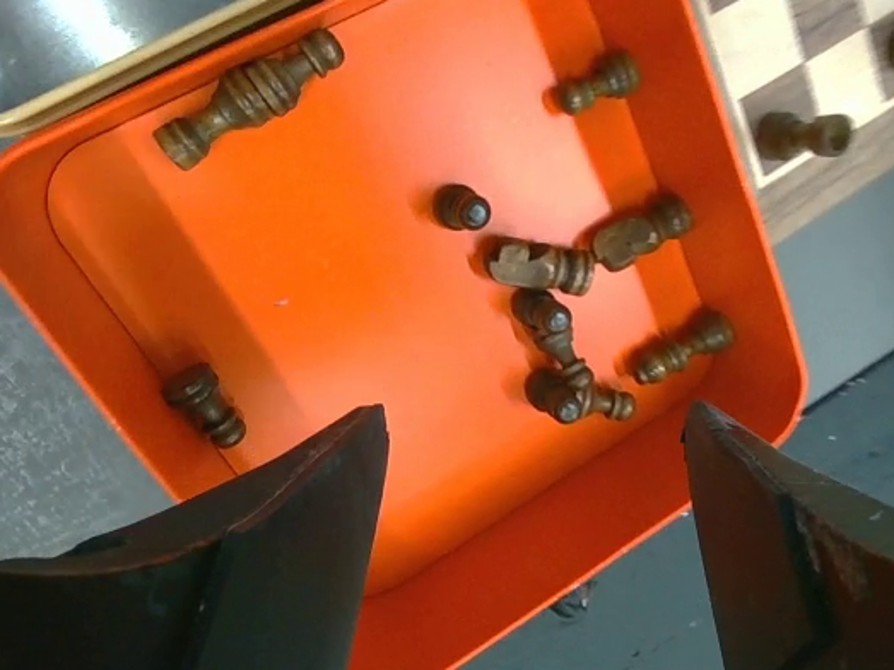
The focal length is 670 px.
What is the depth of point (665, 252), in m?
0.263
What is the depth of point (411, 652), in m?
0.218
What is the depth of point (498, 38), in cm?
22.1
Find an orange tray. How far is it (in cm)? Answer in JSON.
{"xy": [289, 262], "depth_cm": 21.5}
